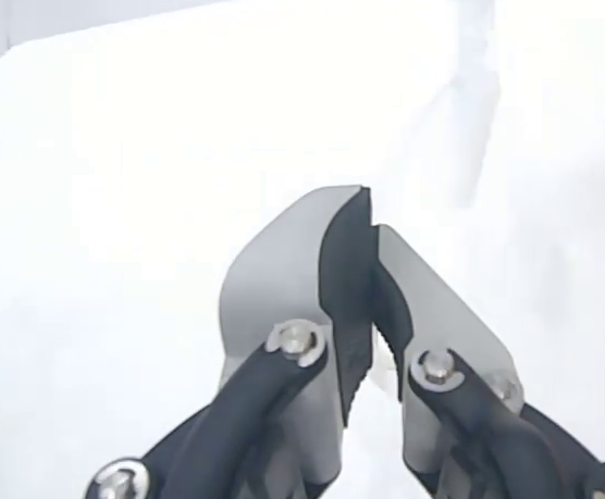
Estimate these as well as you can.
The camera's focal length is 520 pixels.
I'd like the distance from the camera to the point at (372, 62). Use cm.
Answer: 32.4 cm or so.
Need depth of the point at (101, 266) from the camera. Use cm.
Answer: It's roughly 33.1 cm from the lens.
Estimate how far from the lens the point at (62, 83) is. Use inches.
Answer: Roughly 14.1 in.
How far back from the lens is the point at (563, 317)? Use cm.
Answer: 27.0 cm or so.
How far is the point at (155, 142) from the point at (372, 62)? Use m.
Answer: It's about 0.148 m.
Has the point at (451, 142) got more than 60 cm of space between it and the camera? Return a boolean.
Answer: False
